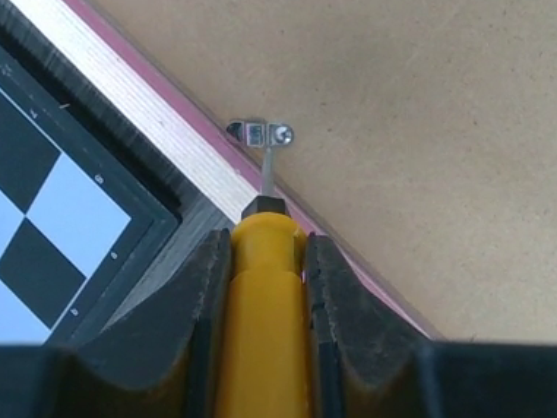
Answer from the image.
<question>Which has more distance from the camera: pixel (217,46) or pixel (2,148)?</question>
<answer>pixel (2,148)</answer>
<question>Tell me if pixel (56,62) is nearer to the camera than 0.1 meters.</question>
<answer>no</answer>
<question>Is the camera closer to pixel (272,136) than to pixel (325,256)?</question>
<answer>no</answer>
<question>Now find how far pixel (28,8) is from pixel (2,148). Measure in meters. Roughly is fine. Number only.</question>
<answer>0.06</answer>
<question>the depth at pixel (0,127), in meters? Roughly is fine. Number only.</question>
<answer>0.24</answer>
<question>Pixel (272,136) and pixel (217,46): distance, in meters? Roughly is fine. Number only.</question>
<answer>0.04</answer>
<question>What depth would a depth sensor at the camera report for pixel (28,8), in meters? Roughly is fine. Number only.</question>
<answer>0.22</answer>
